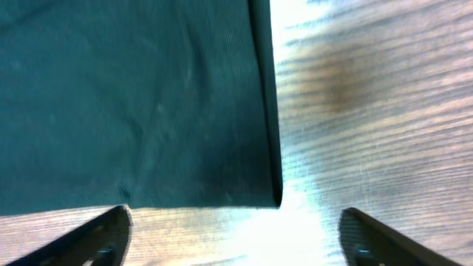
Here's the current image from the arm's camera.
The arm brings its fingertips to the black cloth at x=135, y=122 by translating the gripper sixty-eight millimetres left, nine millimetres up and seventy-nine millimetres forward.
